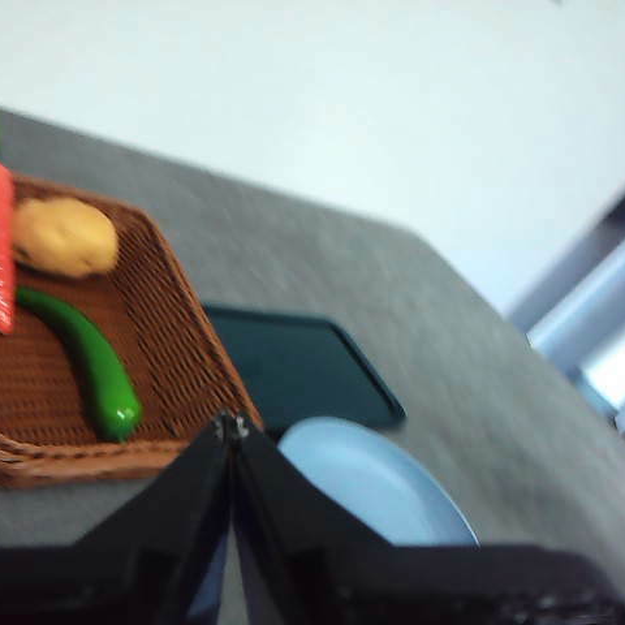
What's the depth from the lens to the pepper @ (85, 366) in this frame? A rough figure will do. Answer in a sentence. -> The camera is 16 in from the pepper @ (85, 366).
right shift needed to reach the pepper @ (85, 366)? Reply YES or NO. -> NO
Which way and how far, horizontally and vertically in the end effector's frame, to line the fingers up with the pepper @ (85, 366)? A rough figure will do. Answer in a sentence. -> Aligning the claw with the pepper @ (85, 366) in the gripper's own frame takes 4 in left and 4 in down.
